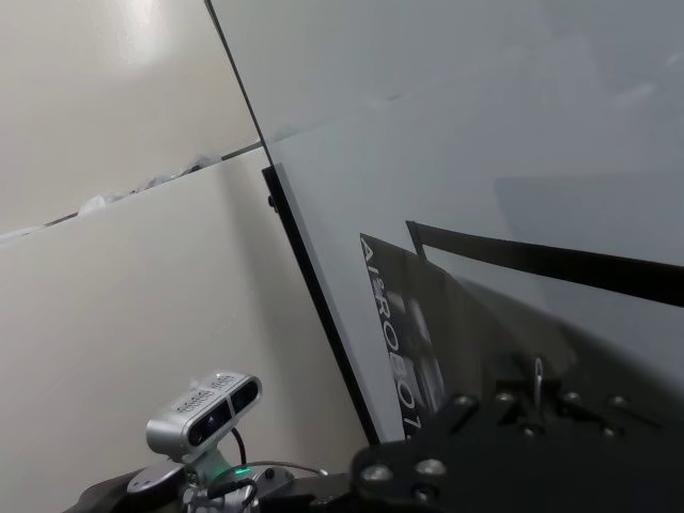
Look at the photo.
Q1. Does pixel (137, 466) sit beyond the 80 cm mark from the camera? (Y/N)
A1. Y

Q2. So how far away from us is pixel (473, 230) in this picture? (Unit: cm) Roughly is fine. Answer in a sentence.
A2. Pixel (473, 230) is at a depth of 36 cm.

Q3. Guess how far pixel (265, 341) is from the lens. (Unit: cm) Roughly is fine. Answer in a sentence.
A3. Pixel (265, 341) sits 114 cm from the camera.

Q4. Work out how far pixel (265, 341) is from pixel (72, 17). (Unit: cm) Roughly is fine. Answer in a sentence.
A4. Between pixel (265, 341) and pixel (72, 17), the distance is 68 cm.

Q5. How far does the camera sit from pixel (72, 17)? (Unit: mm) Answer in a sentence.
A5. The estimated depth of pixel (72, 17) from the camera is 1183 mm.

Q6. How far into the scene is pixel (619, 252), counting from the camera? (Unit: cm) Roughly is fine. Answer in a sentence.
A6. From where the picture was taken, pixel (619, 252) is about 24 cm away.

